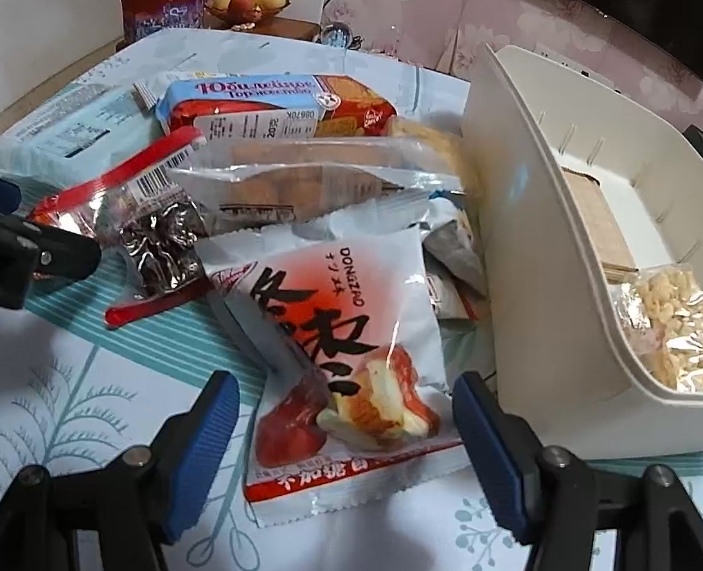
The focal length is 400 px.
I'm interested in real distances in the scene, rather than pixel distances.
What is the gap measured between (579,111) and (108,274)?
0.396m

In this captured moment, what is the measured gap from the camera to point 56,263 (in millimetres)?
119

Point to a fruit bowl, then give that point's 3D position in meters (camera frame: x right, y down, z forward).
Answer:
(248,2), at (-0.280, -0.769, 0.845)

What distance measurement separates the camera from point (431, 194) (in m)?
0.157

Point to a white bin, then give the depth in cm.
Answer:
(556,295), 12.3 cm

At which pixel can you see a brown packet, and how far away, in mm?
(595, 218), 256 mm

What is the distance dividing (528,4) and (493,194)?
1.233 meters

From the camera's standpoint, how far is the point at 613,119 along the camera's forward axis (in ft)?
0.973

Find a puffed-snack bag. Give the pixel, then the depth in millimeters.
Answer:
(678, 327), 173 millimeters

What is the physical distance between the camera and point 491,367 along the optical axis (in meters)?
0.178

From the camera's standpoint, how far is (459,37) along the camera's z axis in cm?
109.7

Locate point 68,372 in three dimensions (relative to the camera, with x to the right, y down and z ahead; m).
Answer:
(-0.127, 0.040, 0.141)

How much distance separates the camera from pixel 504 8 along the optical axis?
0.975 m

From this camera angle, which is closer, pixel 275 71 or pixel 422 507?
pixel 422 507

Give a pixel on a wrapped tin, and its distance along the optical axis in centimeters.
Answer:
[161,6], 69.6 centimeters

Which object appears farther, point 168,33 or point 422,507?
point 168,33

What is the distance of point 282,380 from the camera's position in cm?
14.8

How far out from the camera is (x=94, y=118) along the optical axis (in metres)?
0.207

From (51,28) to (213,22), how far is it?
136.6 centimetres

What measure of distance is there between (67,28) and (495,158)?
7.752 ft

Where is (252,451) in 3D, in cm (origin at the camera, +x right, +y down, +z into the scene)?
(-3.7, 6.3, 13.6)

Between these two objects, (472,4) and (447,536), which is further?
(472,4)
